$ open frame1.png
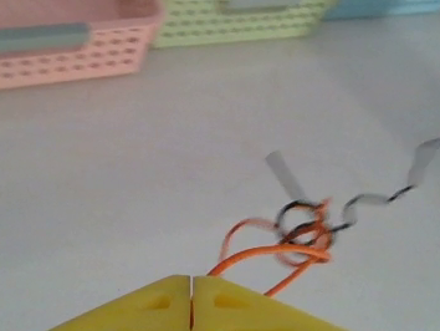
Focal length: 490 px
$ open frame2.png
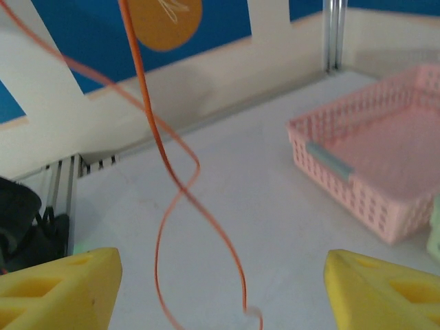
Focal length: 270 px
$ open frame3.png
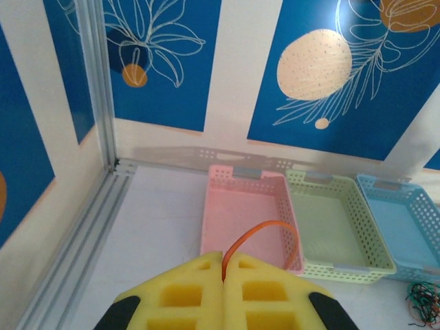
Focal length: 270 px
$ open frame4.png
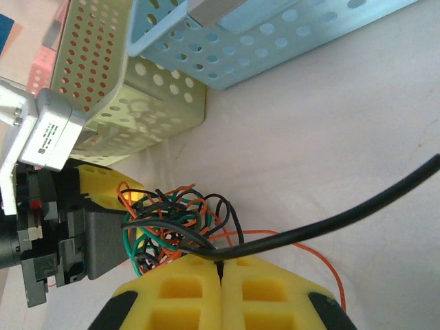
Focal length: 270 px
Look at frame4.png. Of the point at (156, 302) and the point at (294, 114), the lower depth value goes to the point at (156, 302).
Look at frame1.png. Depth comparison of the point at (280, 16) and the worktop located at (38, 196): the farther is the point at (280, 16).
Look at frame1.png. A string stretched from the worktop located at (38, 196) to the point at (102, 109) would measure 0.097 metres.
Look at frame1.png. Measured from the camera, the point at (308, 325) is 0.075 metres away.
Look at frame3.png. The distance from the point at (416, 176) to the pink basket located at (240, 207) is 0.563 metres.
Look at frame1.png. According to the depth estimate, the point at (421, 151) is 0.515 metres from the camera.
